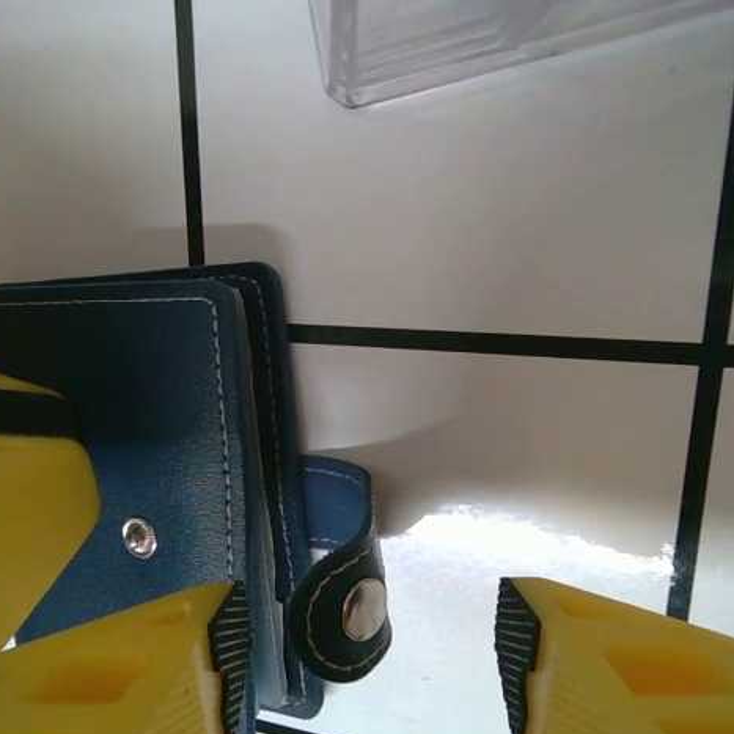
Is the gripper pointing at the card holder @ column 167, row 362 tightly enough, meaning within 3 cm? no
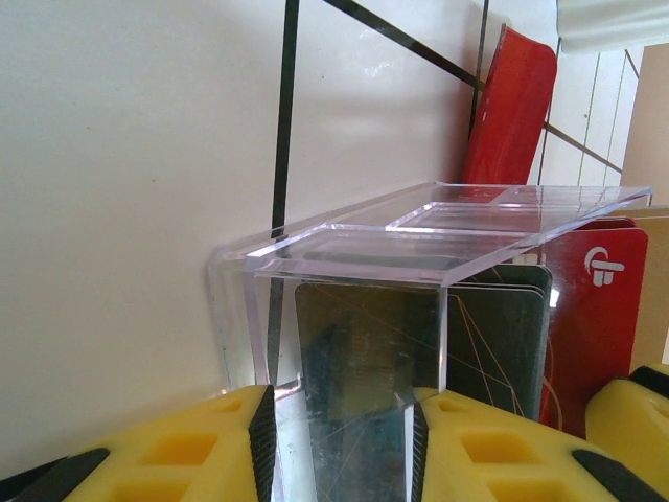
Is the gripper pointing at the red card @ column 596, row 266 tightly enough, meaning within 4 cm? no
